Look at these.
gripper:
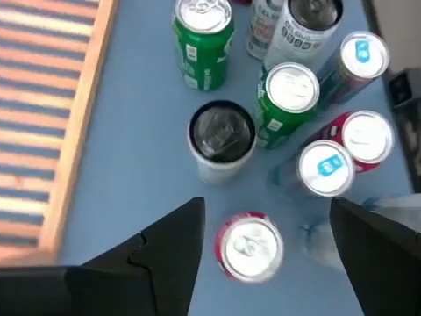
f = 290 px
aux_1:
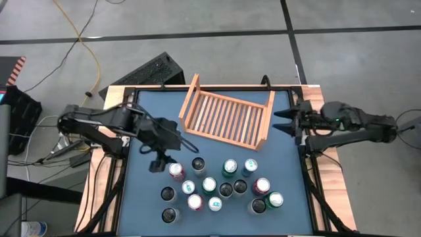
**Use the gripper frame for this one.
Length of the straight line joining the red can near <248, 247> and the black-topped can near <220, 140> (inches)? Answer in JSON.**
{"result_in": 3.7}

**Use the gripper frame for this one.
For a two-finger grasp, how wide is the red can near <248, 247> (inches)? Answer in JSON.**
{"result_in": 2.2}

